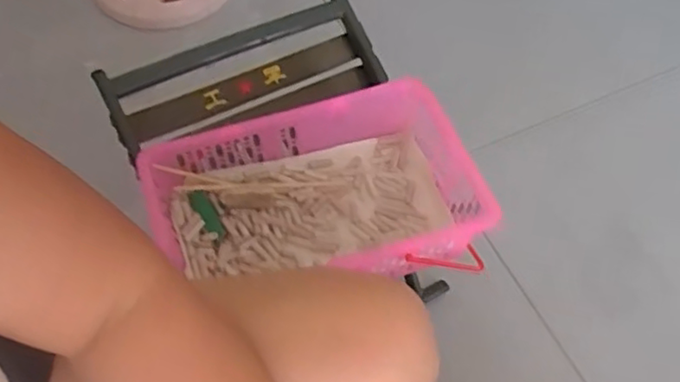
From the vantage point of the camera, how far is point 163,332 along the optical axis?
36.9cm

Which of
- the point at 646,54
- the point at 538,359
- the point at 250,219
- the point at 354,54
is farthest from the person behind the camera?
the point at 646,54

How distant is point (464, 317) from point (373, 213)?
1.159ft

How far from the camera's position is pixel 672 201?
60.09 inches

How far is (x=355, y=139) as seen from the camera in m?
0.74

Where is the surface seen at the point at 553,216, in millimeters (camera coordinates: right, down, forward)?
(530, 63, 1614)

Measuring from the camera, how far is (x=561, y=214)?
5.285 feet

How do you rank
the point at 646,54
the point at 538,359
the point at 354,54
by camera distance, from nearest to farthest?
the point at 354,54
the point at 538,359
the point at 646,54

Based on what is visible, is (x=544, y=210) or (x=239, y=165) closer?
(x=239, y=165)

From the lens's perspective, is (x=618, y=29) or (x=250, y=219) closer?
(x=250, y=219)

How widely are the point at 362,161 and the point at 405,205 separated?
0.247 ft

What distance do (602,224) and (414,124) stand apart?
1045 millimetres

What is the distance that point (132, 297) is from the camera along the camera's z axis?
0.37m

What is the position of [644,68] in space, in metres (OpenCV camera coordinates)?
(0.712, -0.286, 1.520)

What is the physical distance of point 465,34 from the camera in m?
1.57

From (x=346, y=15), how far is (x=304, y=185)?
0.815ft

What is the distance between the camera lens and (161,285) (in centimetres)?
37.7

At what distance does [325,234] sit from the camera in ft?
2.32

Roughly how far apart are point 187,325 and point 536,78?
137.3cm

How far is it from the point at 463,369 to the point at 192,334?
0.70 m

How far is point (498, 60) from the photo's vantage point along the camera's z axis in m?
1.58

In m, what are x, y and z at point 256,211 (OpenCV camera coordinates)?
(-0.091, 0.022, 0.708)

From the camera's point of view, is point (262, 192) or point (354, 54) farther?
point (354, 54)
